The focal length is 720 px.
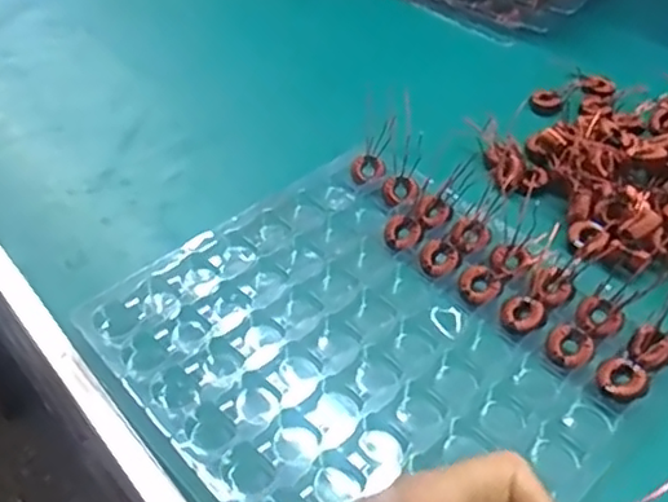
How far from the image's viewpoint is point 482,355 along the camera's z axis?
46.7 centimetres

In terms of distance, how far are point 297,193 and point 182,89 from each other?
0.748ft

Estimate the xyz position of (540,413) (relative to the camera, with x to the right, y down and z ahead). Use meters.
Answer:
(0.118, 0.093, 0.440)

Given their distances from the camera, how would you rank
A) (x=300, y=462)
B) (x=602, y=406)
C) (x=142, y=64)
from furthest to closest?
(x=142, y=64) > (x=602, y=406) > (x=300, y=462)

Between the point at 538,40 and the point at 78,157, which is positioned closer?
the point at 78,157

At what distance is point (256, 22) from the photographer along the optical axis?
2.841 feet

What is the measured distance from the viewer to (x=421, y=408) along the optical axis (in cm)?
44.1

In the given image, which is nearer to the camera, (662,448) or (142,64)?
(662,448)

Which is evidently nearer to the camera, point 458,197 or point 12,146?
point 458,197

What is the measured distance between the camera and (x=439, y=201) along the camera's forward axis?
54.6 cm

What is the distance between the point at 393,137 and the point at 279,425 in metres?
0.25

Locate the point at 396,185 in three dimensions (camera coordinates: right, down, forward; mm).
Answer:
(47, -52, 567)

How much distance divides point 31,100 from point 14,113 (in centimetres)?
2.3

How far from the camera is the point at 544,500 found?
27.9cm

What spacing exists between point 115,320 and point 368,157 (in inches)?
9.40

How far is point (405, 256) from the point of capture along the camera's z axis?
51.9 cm

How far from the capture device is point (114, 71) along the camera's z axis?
718mm

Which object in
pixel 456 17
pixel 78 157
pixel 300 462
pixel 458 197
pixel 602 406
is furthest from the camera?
pixel 456 17

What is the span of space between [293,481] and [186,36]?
55.3 centimetres

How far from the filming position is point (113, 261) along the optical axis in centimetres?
51.8

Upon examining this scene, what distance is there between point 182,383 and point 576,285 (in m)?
0.26

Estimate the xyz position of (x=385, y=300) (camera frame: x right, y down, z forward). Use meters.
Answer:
(0.034, 0.033, 0.495)

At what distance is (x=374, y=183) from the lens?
57.3cm
